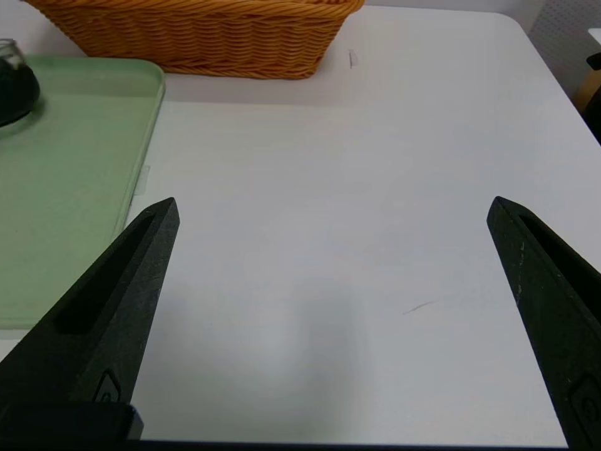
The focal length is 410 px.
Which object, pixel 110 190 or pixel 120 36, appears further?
pixel 120 36

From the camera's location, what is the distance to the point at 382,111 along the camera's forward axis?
1.276 ft

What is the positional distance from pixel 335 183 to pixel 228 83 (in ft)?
0.527

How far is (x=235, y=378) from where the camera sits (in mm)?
227

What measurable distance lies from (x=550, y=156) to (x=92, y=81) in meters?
0.425

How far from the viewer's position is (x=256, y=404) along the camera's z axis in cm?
21.8

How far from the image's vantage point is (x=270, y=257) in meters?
0.278

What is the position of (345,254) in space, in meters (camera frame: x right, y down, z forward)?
(0.031, 0.020, 0.284)

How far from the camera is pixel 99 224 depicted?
28.4 cm

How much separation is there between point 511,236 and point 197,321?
187 mm

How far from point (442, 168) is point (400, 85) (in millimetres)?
120

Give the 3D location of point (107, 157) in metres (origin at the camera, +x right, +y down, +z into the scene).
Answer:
(-0.154, -0.054, 0.323)

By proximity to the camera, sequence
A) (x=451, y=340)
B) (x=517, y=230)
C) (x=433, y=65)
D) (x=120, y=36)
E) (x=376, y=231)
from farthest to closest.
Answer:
(x=433, y=65) → (x=120, y=36) → (x=376, y=231) → (x=451, y=340) → (x=517, y=230)

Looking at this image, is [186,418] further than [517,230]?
Yes

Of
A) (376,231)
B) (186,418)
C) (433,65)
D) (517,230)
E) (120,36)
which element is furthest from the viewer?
(433,65)

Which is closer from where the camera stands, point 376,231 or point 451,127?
point 376,231

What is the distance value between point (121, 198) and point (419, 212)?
0.735 ft

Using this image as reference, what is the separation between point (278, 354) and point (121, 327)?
0.164 m

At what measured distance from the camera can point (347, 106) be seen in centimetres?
38.9

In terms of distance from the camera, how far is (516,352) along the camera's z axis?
248 millimetres

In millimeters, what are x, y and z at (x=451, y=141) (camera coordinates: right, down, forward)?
(136, -75, 368)

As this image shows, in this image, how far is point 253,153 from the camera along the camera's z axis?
0.340 metres

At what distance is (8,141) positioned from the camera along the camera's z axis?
1.072 feet
